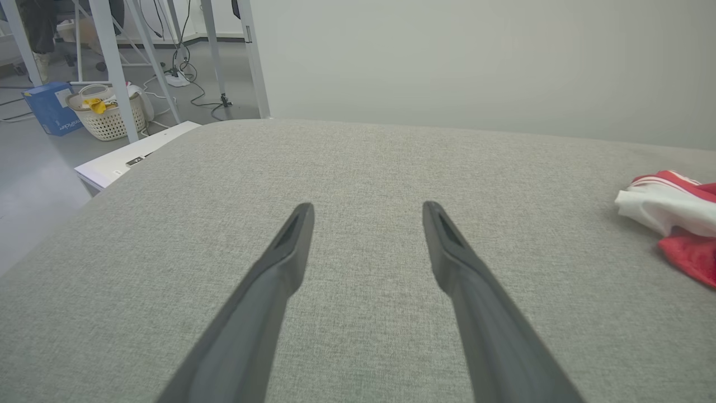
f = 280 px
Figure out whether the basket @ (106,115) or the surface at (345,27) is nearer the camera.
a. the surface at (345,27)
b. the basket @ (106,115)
a. the surface at (345,27)
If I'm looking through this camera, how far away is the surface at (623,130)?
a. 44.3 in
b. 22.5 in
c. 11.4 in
b. 22.5 in
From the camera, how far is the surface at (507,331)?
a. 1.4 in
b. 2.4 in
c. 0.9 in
b. 2.4 in
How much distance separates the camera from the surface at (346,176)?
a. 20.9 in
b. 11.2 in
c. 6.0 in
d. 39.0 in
b. 11.2 in
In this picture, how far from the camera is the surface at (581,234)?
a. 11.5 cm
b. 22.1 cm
b. 22.1 cm
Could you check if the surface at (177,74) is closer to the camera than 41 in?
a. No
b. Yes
a. No
